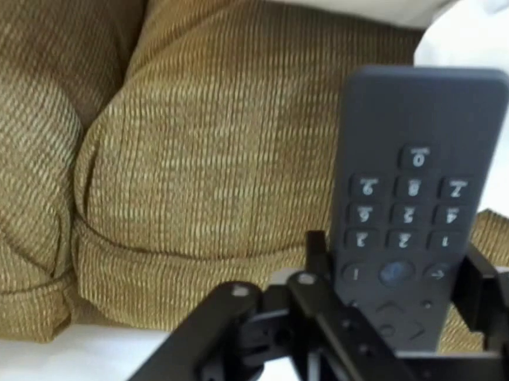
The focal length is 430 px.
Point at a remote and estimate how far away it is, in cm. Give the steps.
Pixel: (414, 175)
Endpoints: (335, 179), (474, 218)
Apparent size = √((474 - 335)² + (218 - 179)²) = 144 px
Actual size ≈ 4.6 cm
Distance from the camera = focal length × actual size / apparent size = 430 × 4.6 / 144 = 13.7 cm
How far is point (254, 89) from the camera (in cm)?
27.7
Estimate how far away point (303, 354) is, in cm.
11.6
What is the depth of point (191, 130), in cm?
27.7
